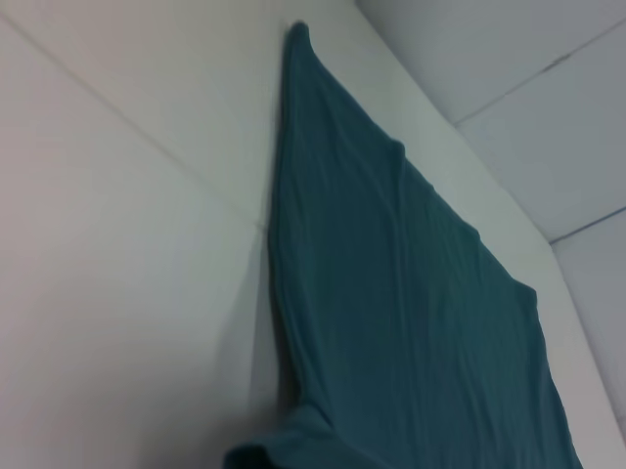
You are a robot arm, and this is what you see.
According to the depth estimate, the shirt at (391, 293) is 49.6 centimeters from the camera.
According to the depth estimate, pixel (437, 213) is 69.8 centimeters from the camera.
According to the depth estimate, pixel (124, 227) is 29.0 centimeters from the camera.
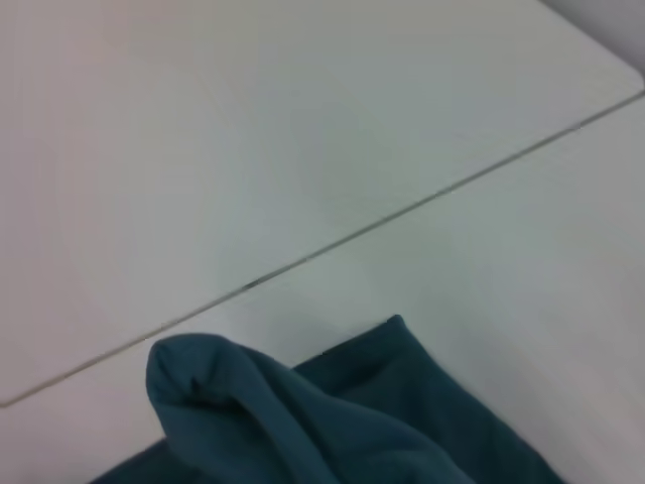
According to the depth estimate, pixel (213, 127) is 48.4 centimeters from the camera.
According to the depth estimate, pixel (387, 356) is 37.2 centimeters from the camera.
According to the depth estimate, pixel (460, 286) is 41.6 centimeters from the camera.
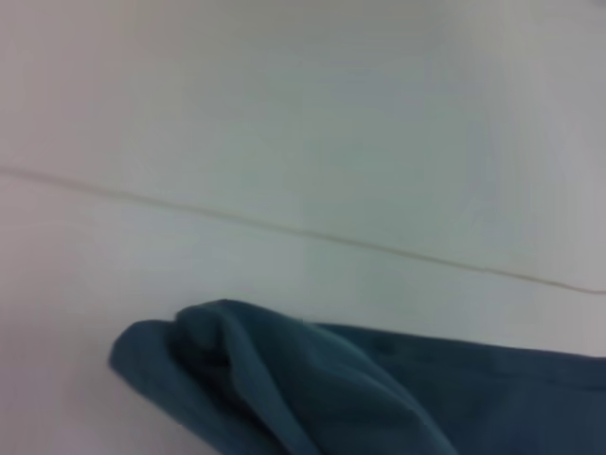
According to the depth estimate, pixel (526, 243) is 46.7 centimeters from the camera.
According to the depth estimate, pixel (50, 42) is 39.4 centimeters from the camera.
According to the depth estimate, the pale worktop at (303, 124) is 44.8 centimeters from the camera.
